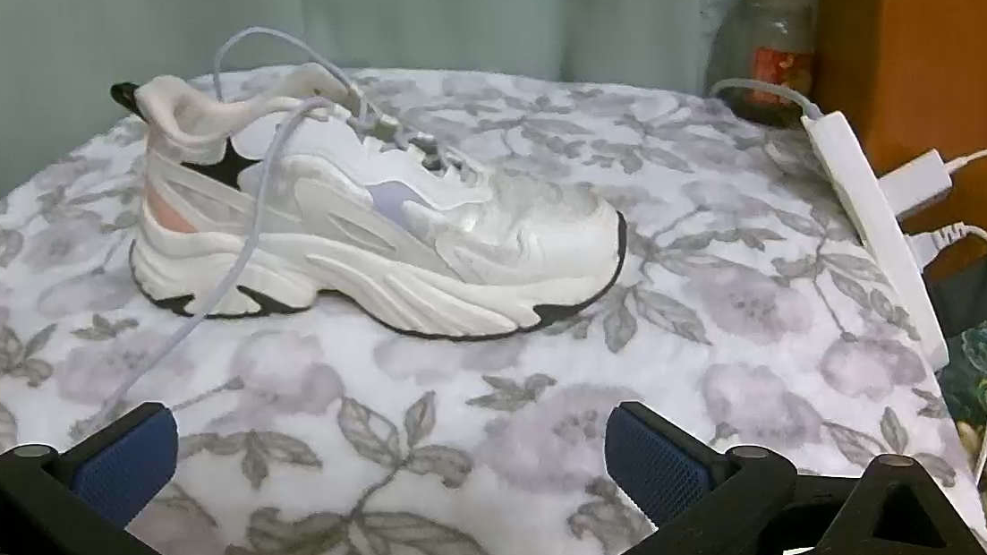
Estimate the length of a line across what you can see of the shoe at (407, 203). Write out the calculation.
Actual size ≈ 23.6 cm
Edge pixels: (144, 179), (623, 224)
Size in the image = √((623 - 144)² + (224 - 179)²) = 481 px
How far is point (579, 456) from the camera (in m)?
0.244
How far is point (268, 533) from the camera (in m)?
0.223
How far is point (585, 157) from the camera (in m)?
0.475
